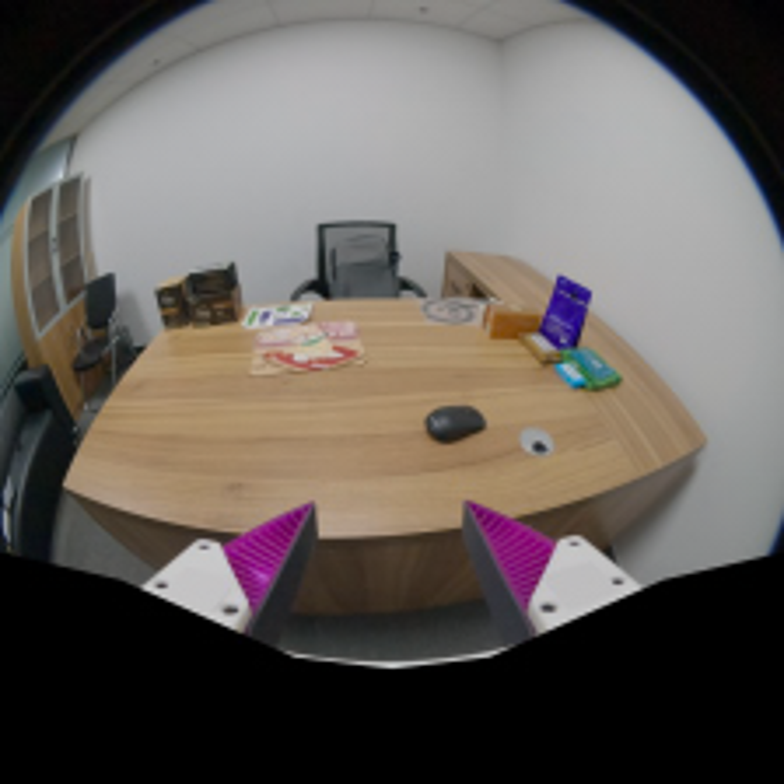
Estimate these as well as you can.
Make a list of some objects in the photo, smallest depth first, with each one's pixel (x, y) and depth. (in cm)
1. black computer mouse: [446, 425], 48.8 cm
2. green snack packet: [596, 372], 63.7 cm
3. dark cardboard box: [201, 281], 69.6 cm
4. dark cardboard box: [169, 295], 69.9 cm
5. purple snack bag: [568, 302], 70.1 cm
6. dark cardboard box: [173, 316], 74.1 cm
7. orange box: [502, 320], 75.0 cm
8. dark cardboard box: [225, 306], 75.6 cm
9. black office chair: [355, 257], 139.8 cm
10. wooden cabinet: [456, 281], 147.2 cm

